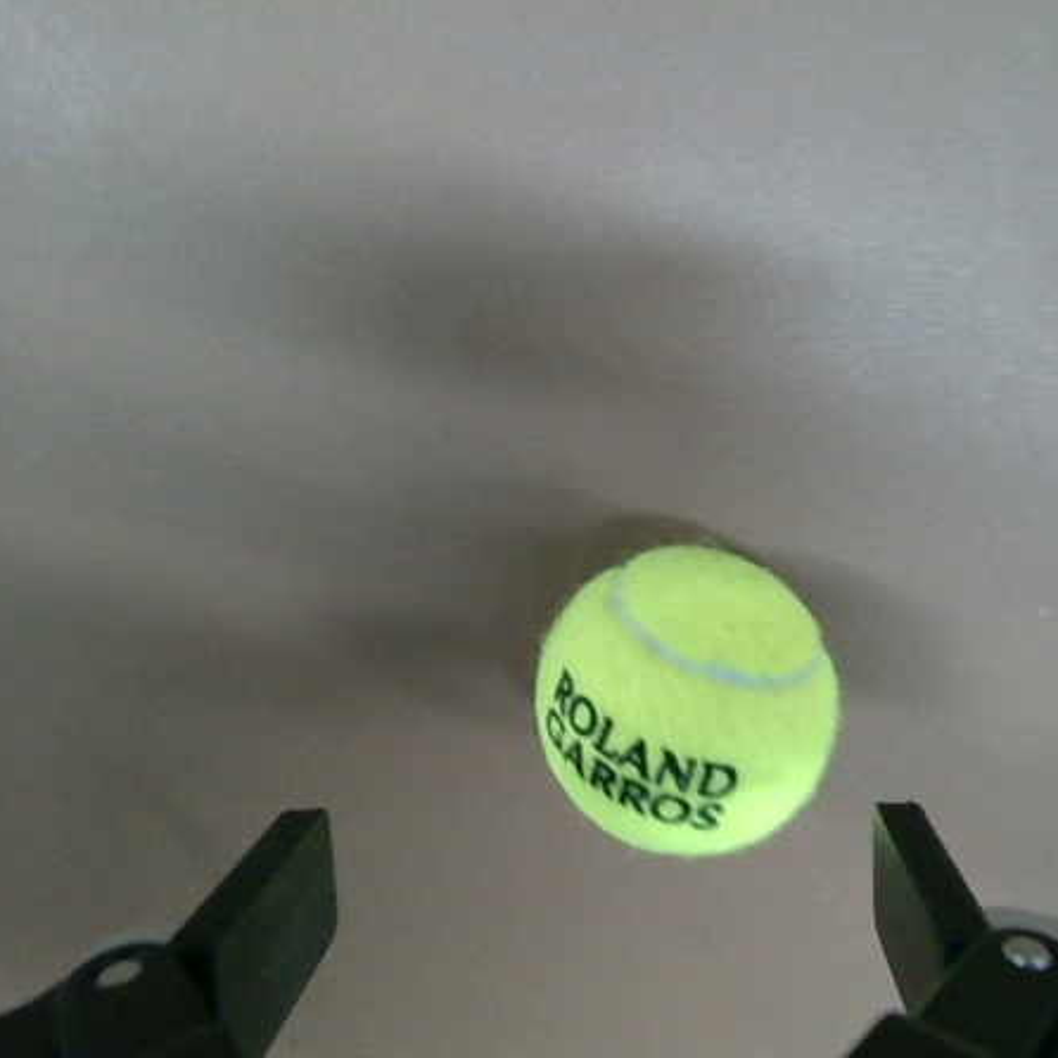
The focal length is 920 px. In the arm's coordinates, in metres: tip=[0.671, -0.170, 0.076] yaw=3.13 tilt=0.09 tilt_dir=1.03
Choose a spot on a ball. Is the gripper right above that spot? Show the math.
Ball: at (689, 684)
Where the gripper would land: (614, 770)
Offset right in the picture ≈ 0.015 m
Offset up in the picture ≈ 0.017 m
Picture right, in the arm's axes = (cos(yaw), sin(yaw)) = (cos(3.13), sin(3.13)) = (-1.000, 0.012)
Picture up, in the arm's axes = (-sin(yaw), cos(yaw)) = (-0.012, -1.000)
Move = offset right · picture right + offset up · picture up = 0.015 · (-1.000, 0.012) + 0.017 · (-0.012, -1.000) = (-0.015, -0.017) m
Target = tip + move = (0.671, -0.170) + (-0.015, -0.017) = (0.656, -0.187) m
Length of the move = √((-0.015)² + (-0.017)²) = 0.023 m
Lined up (within 0.02 m)? 0.023 ≥ 0.02, so no
